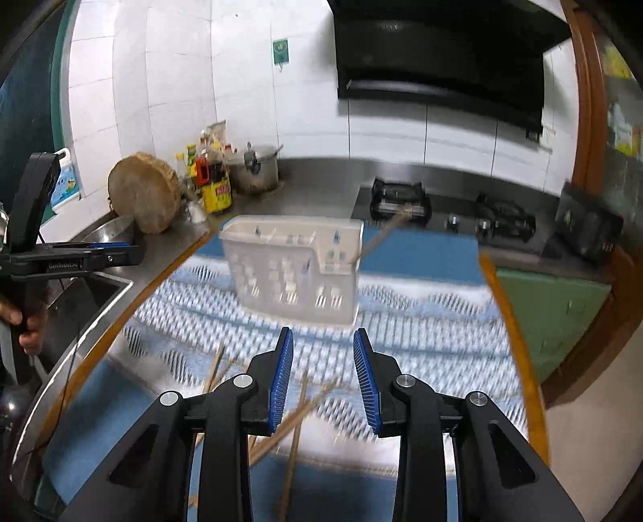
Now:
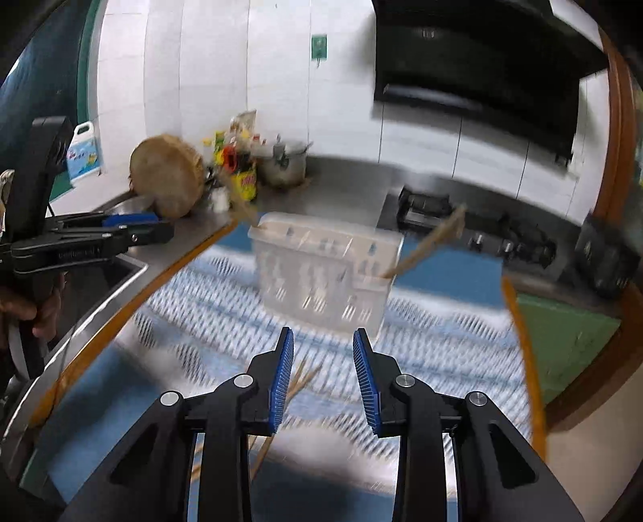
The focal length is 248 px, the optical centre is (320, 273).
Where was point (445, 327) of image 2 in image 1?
[423, 307]
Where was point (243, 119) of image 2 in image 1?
[213, 131]
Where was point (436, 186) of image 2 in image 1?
[409, 175]
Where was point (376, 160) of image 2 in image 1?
[347, 156]
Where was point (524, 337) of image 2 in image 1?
[507, 310]
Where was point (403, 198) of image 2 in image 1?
[376, 189]
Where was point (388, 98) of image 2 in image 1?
[351, 94]
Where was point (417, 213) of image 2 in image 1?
[390, 203]
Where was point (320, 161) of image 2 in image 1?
[292, 163]
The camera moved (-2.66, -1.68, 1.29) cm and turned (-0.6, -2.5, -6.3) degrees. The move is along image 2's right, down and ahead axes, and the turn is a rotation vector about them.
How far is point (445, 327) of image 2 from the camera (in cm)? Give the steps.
Same point in image 1: (423, 307)
Lens distortion: too large to triangulate
Estimated depth ≈ 36.6 cm
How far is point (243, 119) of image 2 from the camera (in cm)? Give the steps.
Same point in image 1: (213, 131)
Lens distortion: too large to triangulate
Estimated depth ≈ 94.1 cm
